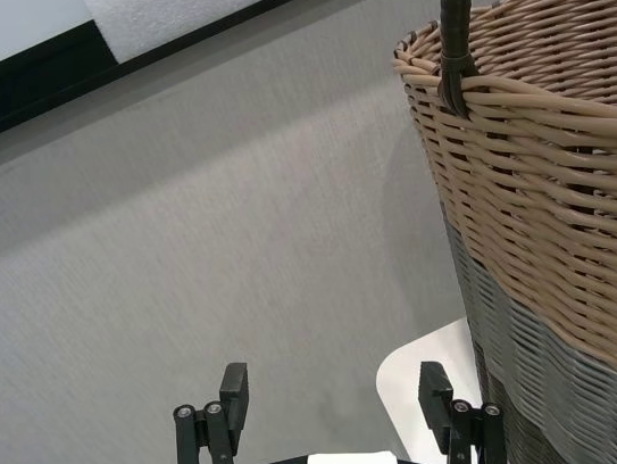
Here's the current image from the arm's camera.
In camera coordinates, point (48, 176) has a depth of 19.4 inches.
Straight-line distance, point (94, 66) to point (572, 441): 19.7 inches.
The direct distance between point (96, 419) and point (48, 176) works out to 14.5 inches.
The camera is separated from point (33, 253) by 20.6 inches.
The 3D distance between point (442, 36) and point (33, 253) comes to 20.4 inches.
